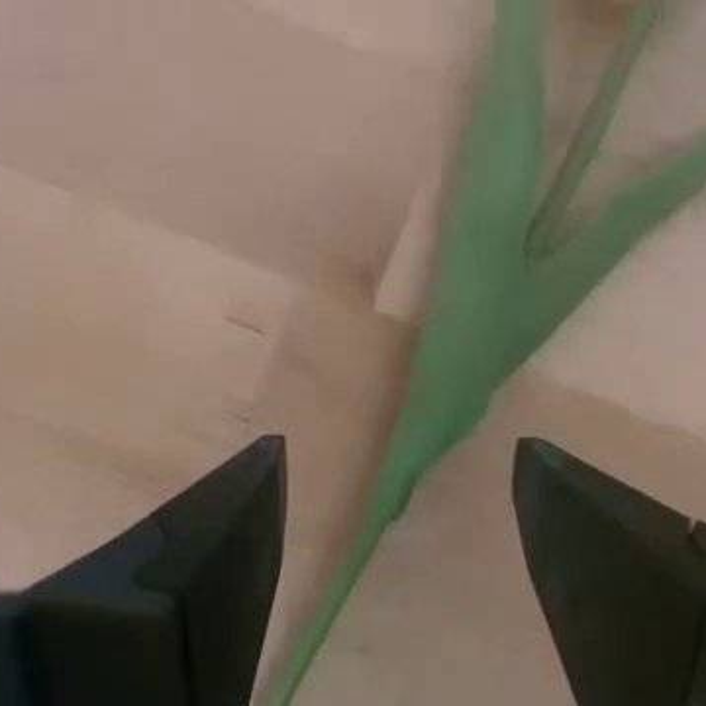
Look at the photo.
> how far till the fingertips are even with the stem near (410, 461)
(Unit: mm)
18mm
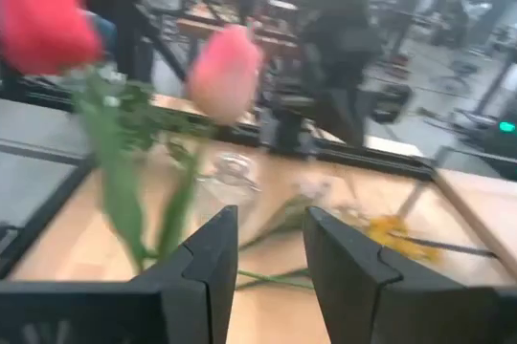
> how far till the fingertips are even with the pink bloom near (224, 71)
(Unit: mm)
56mm
